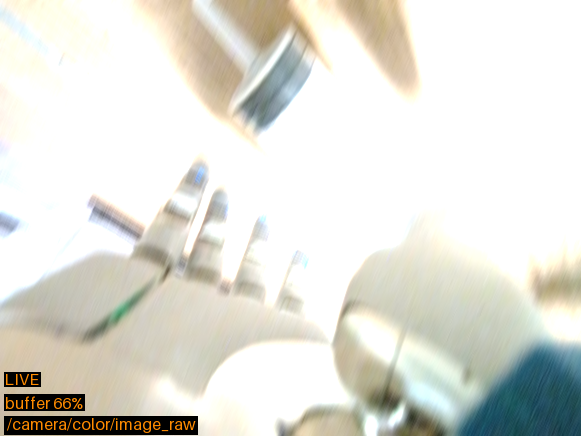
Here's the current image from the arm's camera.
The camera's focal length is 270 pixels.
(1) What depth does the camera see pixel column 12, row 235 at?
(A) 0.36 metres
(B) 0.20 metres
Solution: (A) 0.36 metres
